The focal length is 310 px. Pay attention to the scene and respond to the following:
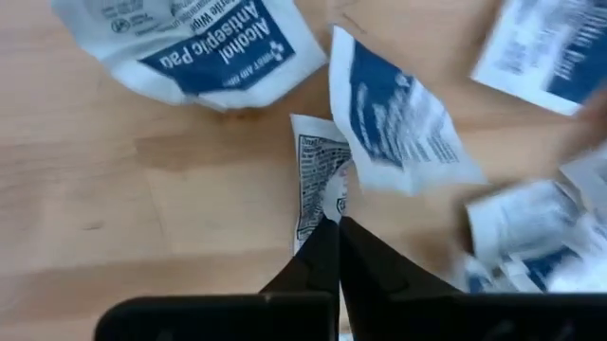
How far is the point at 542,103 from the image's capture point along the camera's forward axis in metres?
0.091

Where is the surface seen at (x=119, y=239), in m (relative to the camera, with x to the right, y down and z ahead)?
(-0.062, 0.022, 0.102)

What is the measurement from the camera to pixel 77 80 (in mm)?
77

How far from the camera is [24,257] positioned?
0.101 meters

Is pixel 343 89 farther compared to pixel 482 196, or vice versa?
pixel 482 196

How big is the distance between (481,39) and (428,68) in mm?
16

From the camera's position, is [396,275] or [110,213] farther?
[110,213]

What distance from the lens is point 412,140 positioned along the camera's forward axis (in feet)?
0.296

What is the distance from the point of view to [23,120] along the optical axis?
0.080 metres

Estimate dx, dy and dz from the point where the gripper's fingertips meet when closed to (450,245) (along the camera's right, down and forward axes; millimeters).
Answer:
(49, 11, 16)

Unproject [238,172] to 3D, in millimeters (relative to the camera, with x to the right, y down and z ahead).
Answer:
(-21, 0, 96)

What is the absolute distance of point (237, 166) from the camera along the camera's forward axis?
3.73 inches

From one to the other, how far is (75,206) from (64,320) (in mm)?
56

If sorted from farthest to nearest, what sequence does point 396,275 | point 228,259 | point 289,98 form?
1. point 228,259
2. point 289,98
3. point 396,275

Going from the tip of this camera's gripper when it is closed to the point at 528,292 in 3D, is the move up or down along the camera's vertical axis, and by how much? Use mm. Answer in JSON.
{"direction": "down", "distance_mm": 27}

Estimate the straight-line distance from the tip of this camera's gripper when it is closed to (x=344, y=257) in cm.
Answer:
2.4

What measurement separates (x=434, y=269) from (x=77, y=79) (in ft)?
0.461

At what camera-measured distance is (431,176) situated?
9.6 cm

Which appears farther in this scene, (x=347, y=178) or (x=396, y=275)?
(x=347, y=178)

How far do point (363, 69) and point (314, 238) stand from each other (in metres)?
0.048

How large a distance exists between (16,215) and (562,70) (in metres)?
0.168

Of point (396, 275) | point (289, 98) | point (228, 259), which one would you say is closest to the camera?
point (396, 275)

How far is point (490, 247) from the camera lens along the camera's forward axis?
0.120 metres

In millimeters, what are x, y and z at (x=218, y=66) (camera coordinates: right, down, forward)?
(-22, -27, 77)

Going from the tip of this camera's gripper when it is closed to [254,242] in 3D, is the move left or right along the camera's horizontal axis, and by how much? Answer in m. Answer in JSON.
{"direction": "left", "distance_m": 0.029}

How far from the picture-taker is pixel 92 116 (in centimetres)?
8.2

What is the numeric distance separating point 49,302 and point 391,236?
0.424 ft
